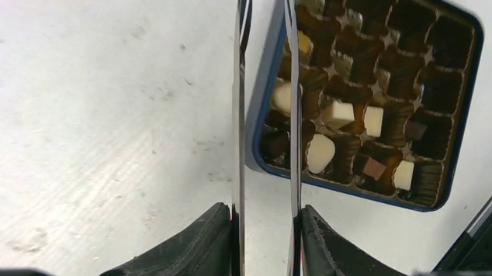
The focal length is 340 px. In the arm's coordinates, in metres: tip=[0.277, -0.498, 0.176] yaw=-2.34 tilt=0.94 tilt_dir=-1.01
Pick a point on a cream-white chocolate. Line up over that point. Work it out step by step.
Cream-white chocolate: pixel (322, 146)
Where the gripper would land: (217, 193)
Gap right in the image ~ 0.089 m
Gap up in the image ~ 0.042 m
Image right, in the arm's axes = (cos(yaw), sin(yaw)) = (cos(-2.34), sin(-2.34)) = (-0.696, -0.718)
Image up, in the arm's axes = (-sin(yaw), cos(yaw)) = (0.718, -0.696)
Move = gap right * image right + gap up * image up = 0.089 * (-0.696, -0.718) + 0.042 * (0.718, -0.696) = (-0.032, -0.093) m
Target = tip + move = (0.277, -0.498) + (-0.032, -0.093) = (0.245, -0.591) m
Distance to move = sqrt((-0.032)**2 + (-0.093)**2) = 0.098 m
Lined up already (within 0.02 m)? 0.098 >= 0.02, so no
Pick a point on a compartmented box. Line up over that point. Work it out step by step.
Compartmented box: pixel (390, 43)
Where the gripper would land: (217, 193)
Gap right in the image ~ 0.141 m
Gap up in the image ~ 0.131 m
Image right, in the arm's axes = (cos(yaw), sin(yaw)) = (cos(-2.34), sin(-2.34)) = (-0.696, -0.718)
Image up, in the arm's axes = (-sin(yaw), cos(yaw)) = (0.718, -0.696)
Move = gap right * image right + gap up * image up = 0.141 * (-0.696, -0.718) + 0.131 * (0.718, -0.696) = (-0.004, -0.192) m
Target = tip + move = (0.277, -0.498) + (-0.004, -0.192) = (0.273, -0.690) m
Distance to move = sqrt((-0.004)**2 + (-0.192)**2) = 0.192 m
Lined up already (within 0.02 m)? 0.192 >= 0.02, so no
